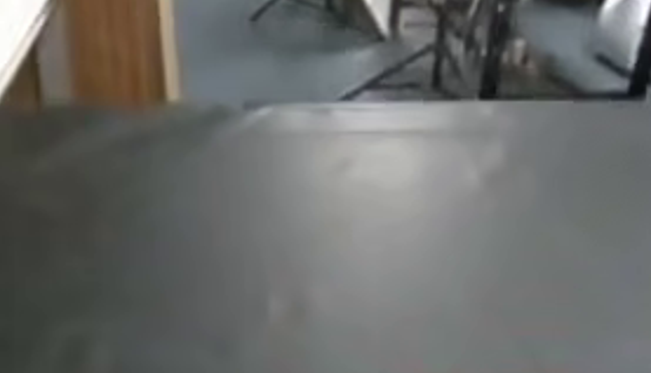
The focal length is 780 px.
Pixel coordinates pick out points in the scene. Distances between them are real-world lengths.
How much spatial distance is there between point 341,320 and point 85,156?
0.209m

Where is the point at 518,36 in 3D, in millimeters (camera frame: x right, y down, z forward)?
(778, -607, 3255)

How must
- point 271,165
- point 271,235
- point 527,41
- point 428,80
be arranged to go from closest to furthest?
point 271,235 → point 271,165 → point 428,80 → point 527,41

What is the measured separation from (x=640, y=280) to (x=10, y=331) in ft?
0.972

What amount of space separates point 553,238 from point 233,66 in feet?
8.232

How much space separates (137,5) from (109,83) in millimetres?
157

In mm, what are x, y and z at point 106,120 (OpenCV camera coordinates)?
(-145, -43, 504)

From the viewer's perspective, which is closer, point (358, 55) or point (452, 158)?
point (452, 158)

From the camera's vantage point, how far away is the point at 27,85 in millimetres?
1035

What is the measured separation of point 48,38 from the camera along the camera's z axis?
40.71 inches

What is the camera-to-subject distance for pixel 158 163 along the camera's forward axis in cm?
46.0

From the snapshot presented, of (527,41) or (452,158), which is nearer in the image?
(452,158)

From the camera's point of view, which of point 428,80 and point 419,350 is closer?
point 419,350

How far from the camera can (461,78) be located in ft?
8.406

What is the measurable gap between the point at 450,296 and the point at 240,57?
104.50 inches

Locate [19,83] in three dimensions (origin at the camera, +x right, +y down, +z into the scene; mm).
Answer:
(-414, -139, 1027)

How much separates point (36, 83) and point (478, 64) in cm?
182.6

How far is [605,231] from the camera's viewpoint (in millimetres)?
423

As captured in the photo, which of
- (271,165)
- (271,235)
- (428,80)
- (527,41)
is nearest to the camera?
(271,235)

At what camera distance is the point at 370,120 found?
525 millimetres

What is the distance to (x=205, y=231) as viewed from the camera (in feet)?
1.307

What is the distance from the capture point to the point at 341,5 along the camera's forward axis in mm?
3433

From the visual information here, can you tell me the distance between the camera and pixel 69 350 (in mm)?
311
